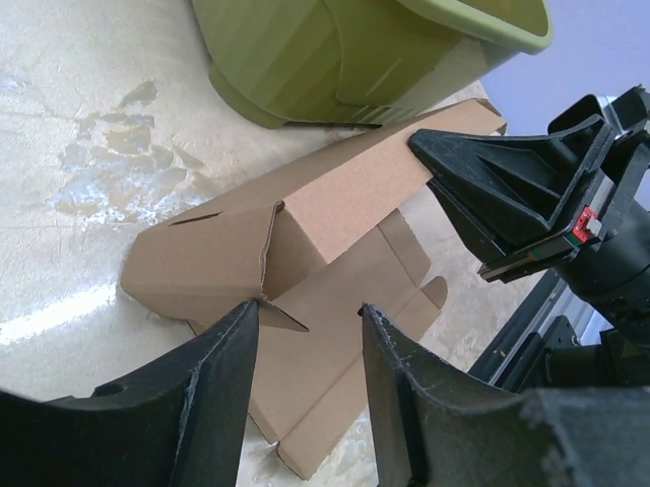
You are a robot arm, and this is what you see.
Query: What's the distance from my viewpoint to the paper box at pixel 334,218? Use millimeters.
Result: 157
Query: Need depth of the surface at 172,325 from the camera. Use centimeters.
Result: 24.0
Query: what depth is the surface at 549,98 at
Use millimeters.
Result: 613
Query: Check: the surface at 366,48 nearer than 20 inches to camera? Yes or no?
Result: yes
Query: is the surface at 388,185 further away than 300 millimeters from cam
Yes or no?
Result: no
